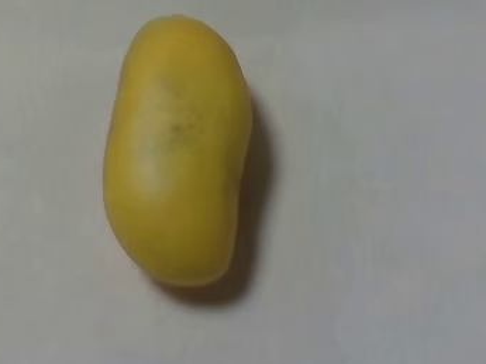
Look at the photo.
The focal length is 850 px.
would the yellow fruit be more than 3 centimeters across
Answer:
yes
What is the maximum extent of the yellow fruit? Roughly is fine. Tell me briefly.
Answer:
Estimated 11 centimeters.
